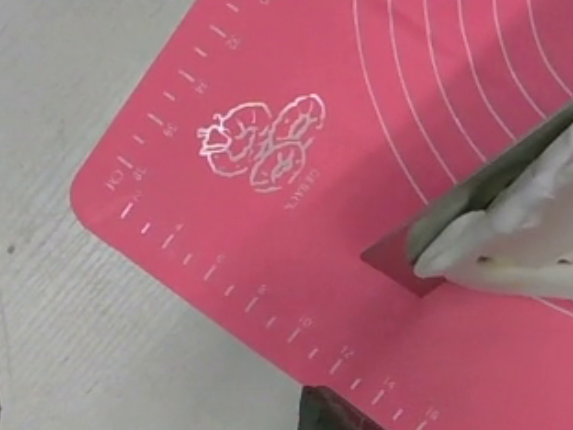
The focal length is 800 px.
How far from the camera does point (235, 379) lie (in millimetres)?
295

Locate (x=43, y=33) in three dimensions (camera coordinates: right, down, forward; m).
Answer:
(-0.090, -0.066, 0.292)

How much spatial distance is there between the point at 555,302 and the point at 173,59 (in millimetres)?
162

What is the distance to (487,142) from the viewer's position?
0.976ft

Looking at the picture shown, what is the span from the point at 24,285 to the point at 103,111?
0.072 metres

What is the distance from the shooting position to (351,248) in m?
0.296

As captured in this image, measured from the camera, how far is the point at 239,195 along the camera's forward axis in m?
0.295

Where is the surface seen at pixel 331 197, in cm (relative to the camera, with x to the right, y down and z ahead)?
(1.5, -0.6, 29.6)

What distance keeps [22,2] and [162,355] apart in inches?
5.53

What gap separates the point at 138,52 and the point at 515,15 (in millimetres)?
132

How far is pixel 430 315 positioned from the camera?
0.974 feet

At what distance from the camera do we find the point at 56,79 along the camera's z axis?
11.51 inches

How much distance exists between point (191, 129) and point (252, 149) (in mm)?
23

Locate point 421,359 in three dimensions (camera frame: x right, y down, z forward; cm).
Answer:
(4.8, 5.3, 29.7)

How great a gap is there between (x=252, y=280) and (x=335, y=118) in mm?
65

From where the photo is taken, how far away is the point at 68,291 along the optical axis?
292mm

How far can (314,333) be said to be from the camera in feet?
0.969

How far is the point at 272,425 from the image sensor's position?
0.295 m
